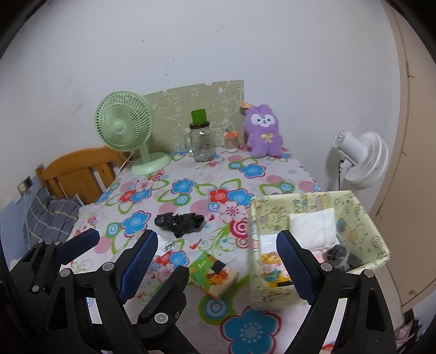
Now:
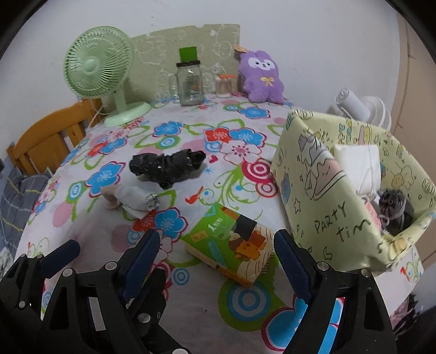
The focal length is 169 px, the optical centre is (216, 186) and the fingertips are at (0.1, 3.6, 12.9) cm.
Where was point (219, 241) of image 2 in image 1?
[202, 273]
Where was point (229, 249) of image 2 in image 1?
[206, 278]
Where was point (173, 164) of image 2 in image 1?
[183, 223]
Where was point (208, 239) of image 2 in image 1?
[196, 272]
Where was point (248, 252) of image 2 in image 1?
[216, 281]
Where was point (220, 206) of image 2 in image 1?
[207, 254]
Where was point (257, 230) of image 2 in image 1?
[224, 269]
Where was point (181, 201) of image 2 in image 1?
[187, 247]
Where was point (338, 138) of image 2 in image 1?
[293, 209]
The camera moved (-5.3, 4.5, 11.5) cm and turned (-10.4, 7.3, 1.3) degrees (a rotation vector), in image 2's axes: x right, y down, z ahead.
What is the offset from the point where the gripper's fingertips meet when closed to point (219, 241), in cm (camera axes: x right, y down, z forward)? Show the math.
Match in image 1: (202, 273)
Lens distortion: significant, but it mostly cancels in the depth
Without the rotation = (202, 273) rotated by (10.4, -7.3, -1.3) degrees = (183, 239)
Disparity in x = 183 - 219 = -36 px
Pixels from centre = 183 - 216 = -33 px
Depth = (focal length * move right - pixels from centre * move ahead) / disparity = (169 * (-5.3) - (-33) * 11.5) / (-36) = (-895.7 - (-379.5)) / (-36) = -516.2 / (-36) = 14.3 cm
Right of the camera ≈ 0.3 cm
Down from the camera ≈ 4.8 cm
From the fingertips = (right, down, depth) - fingertips = (0.3, 4.8, 14.3) - (0.1, 3.6, 12.9) = (0.2, 1.2, 1.4) cm
Would the fingertips close on that exact spot? maybe
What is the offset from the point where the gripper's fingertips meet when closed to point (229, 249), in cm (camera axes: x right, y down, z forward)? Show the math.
Match in image 1: (206, 278)
Lens distortion: significant, but it mostly cancels in the depth
Without the rotation = (206, 278) rotated by (10.4, -7.3, -1.3) degrees = (187, 243)
Disparity in x = 187 - 229 = -42 px
Pixels from centre = 187 - 216 = -29 px
Depth = (focal length * move right - pixels from centre * move ahead) / disparity = (169 * (-5.3) - (-29) * 11.5) / (-42) = (-895.7 - (-333.5)) / (-42) = -562.2 / (-42) = 13.4 cm
Right of the camera ≈ 1.1 cm
Down from the camera ≈ 5.2 cm
From the fingertips = (right, down, depth) - fingertips = (1.1, 5.2, 13.4) - (0.1, 3.6, 12.9) = (1.0, 1.6, 0.5) cm
Would the fingertips close on that exact spot? maybe
